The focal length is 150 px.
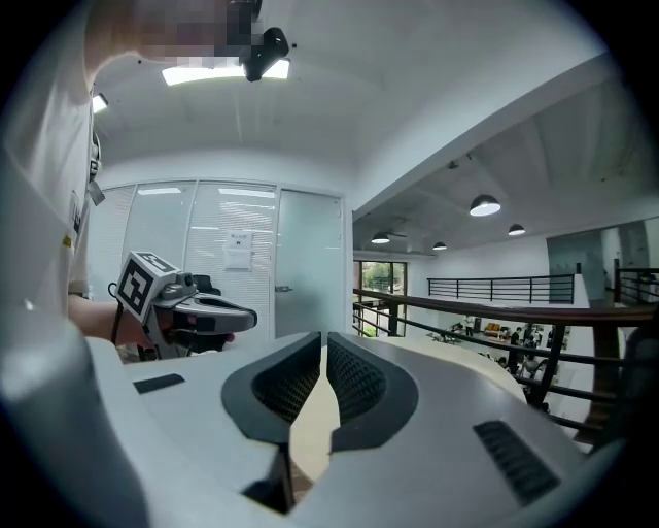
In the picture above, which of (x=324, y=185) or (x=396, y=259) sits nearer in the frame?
(x=324, y=185)

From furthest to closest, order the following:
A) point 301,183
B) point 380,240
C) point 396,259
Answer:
point 396,259 > point 380,240 > point 301,183

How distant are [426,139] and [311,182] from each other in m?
1.545

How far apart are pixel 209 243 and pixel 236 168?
107.2 centimetres

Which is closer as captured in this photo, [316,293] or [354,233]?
[316,293]

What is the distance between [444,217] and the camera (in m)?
5.050

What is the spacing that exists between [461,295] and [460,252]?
1.871 m

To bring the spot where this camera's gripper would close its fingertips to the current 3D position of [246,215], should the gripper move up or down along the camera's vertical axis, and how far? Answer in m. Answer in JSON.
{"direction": "up", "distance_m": 0.615}

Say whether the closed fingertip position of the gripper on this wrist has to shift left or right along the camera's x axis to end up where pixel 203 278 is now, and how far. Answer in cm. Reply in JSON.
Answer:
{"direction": "left", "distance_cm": 139.2}

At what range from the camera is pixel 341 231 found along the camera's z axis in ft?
7.287

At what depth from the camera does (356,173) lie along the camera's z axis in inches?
89.26

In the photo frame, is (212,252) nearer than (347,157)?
Yes

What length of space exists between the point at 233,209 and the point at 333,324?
2005 mm

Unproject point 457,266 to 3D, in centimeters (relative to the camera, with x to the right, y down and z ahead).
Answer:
(561.6, 29.0, 564.8)

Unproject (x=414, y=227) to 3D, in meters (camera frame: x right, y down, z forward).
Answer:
(2.845, -1.082, 4.738)

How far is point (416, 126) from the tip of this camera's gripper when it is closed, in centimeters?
184.1

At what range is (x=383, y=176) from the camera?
1.631 m

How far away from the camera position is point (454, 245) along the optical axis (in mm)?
5632

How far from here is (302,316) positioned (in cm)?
194.8

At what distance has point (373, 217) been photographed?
526.7 cm

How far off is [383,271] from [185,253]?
680.1cm

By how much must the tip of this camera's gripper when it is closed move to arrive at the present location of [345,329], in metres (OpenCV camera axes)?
(0.236, 0.906, 1.928)

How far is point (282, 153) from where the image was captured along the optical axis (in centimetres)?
198.3

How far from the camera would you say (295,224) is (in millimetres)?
2004

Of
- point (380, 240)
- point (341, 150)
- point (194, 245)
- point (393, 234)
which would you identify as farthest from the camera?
point (393, 234)

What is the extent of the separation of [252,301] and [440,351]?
73.11 inches

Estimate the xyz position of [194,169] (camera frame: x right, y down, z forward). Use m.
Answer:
(-1.839, -1.233, 1.546)
